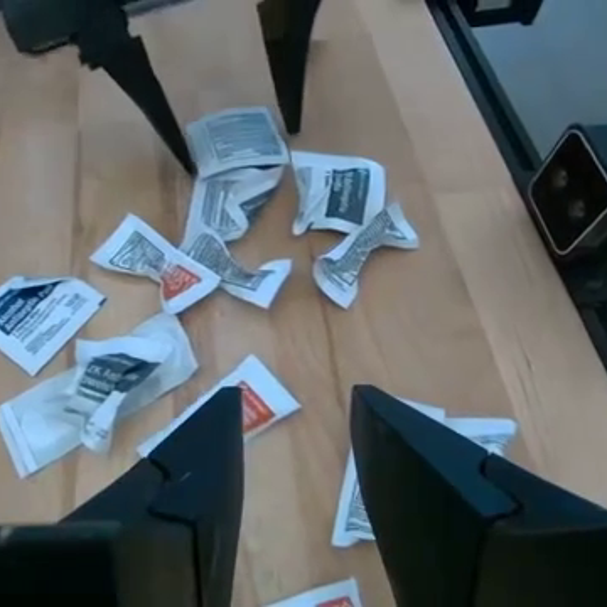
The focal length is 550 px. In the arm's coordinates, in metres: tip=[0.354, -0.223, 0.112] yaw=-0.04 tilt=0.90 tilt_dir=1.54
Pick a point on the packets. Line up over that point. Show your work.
Packets: pixel (128, 361)
Going straight down, the gripper lands at: (273, 517)
Offset right in the image ≈ -0.061 m
Offset up in the image ≈ 0.063 m
Image right, in the arm's axes = (cos(yaw), sin(yaw)) = (cos(-0.04), sin(-0.04)) = (0.999, -0.040)
Image up, in the arm's axes = (-sin(yaw), cos(yaw)) = (0.040, 0.999)
Move = offset right × image right + offset up × image up = -0.061 × (0.999, -0.040) + 0.063 × (0.040, 0.999) = (-0.058, 0.065) m
Goal = tip + move = (0.354, -0.223) + (-0.058, 0.065) = (0.296, -0.158) m
Distance to move = √((-0.058)² + 0.065²) = 0.087 m
Lined up already (within 0.02 m)? 0.087 ≥ 0.02, so no
